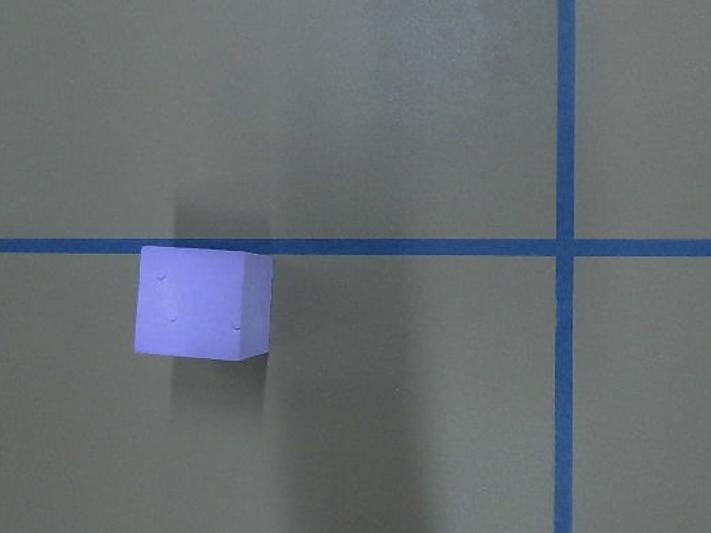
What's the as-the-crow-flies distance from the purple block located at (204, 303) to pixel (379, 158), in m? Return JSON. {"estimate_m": 0.143}
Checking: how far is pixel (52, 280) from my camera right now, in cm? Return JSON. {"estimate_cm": 42.0}
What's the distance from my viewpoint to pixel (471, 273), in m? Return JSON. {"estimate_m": 0.386}
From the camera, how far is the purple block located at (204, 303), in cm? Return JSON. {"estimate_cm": 34.4}
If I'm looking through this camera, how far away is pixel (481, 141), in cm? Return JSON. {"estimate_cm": 38.9}
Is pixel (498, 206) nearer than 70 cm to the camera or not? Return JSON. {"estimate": true}
